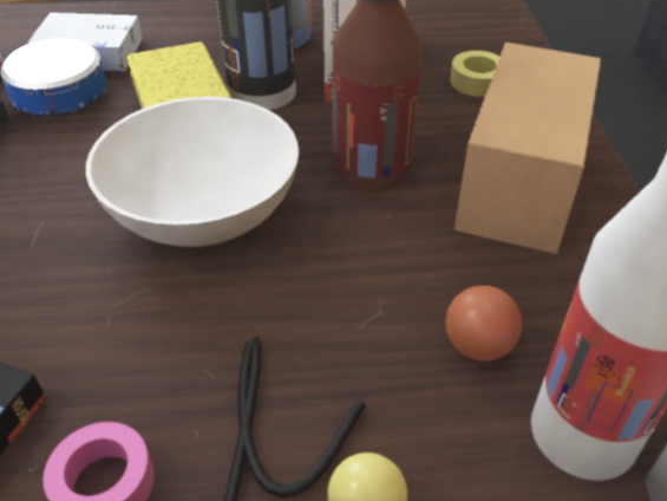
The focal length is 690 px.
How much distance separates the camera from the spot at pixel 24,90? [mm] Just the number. 599
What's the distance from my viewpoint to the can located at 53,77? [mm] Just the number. 602
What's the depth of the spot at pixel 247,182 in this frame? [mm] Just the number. 546
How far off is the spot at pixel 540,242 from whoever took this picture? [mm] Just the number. 493
